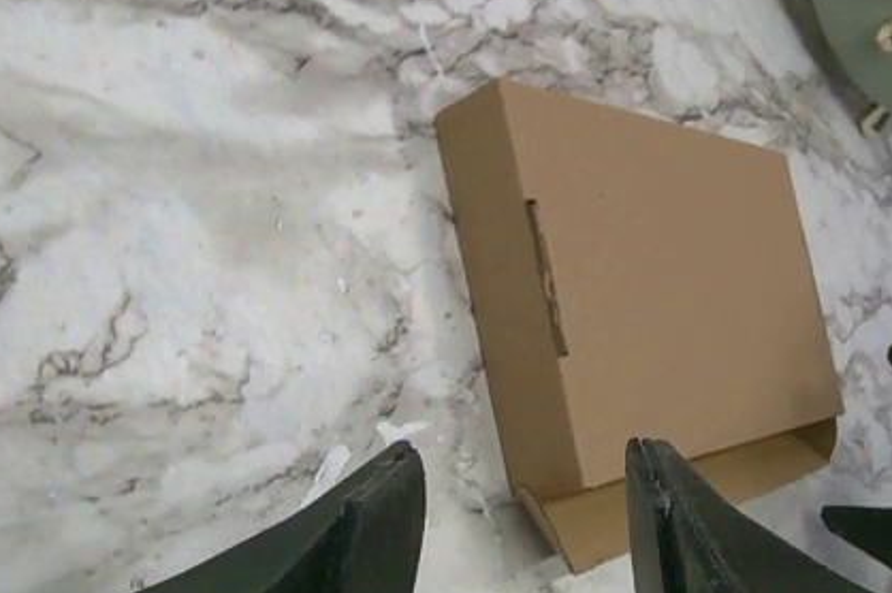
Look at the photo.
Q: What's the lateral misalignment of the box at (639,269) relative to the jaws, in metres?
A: Right by 0.034 m
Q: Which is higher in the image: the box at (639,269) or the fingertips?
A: The box at (639,269)
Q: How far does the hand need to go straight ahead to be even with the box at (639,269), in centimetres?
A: ~12.8 cm
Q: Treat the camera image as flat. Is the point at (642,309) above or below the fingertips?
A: Above
